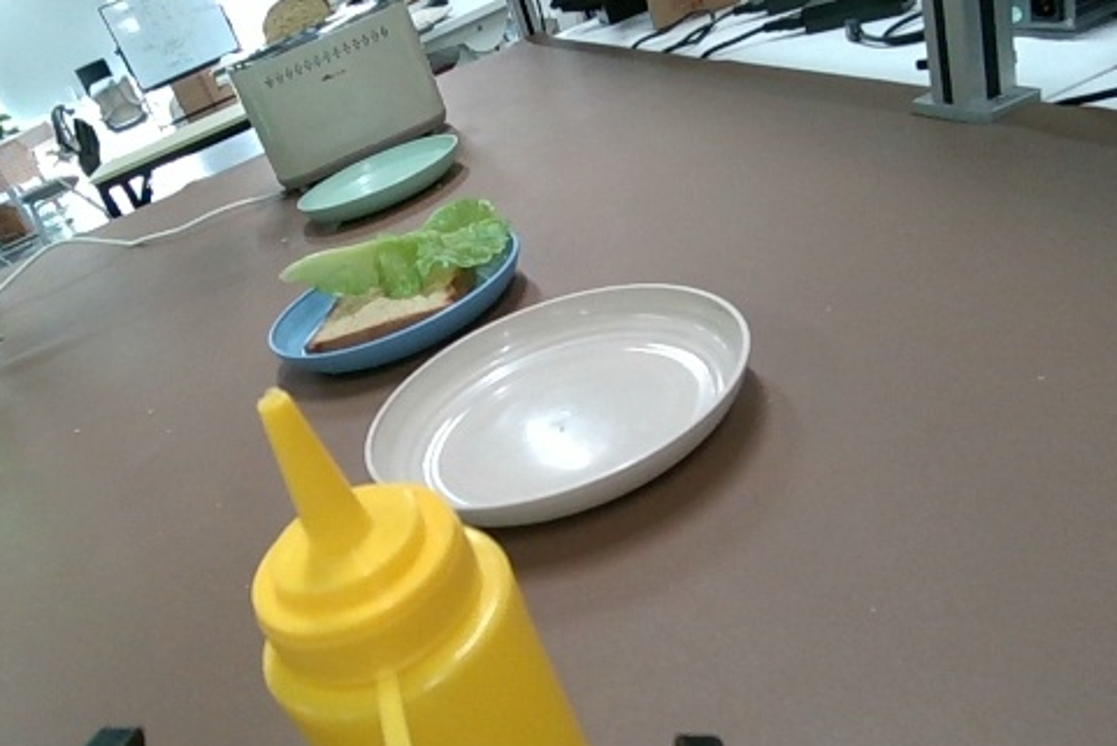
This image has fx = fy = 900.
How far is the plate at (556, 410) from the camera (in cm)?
42.9
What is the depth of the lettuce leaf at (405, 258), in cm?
66.0
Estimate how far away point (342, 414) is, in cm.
57.3
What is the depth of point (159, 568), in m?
0.490
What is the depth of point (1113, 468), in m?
0.308
